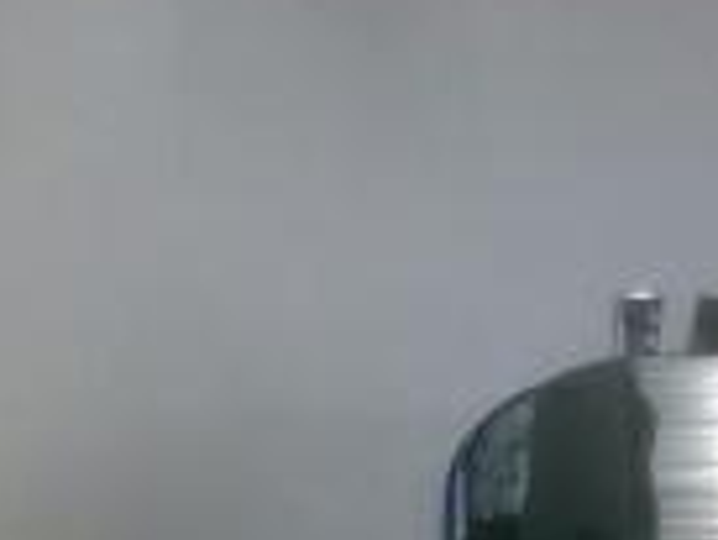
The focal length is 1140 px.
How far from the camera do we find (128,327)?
182 mm

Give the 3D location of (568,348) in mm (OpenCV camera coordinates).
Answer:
(31, 11, 166)

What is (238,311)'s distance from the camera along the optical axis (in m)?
0.180

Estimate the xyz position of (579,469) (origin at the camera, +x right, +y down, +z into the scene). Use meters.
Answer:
(0.017, 0.015, 0.085)

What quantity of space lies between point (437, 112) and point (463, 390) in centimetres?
5.5

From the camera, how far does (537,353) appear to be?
0.547ft

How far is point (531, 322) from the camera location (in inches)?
6.69

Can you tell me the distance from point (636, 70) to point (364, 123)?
0.157 ft

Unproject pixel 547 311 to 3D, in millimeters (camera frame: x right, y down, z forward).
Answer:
(29, 6, 171)

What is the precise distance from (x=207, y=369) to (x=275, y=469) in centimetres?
2.0

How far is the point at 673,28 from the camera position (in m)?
0.202

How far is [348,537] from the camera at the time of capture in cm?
15.5

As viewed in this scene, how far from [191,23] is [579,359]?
10.0 cm

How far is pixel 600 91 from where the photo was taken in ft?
0.642

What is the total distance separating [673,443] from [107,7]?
0.162m

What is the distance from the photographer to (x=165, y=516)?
16.1cm

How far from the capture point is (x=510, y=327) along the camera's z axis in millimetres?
170
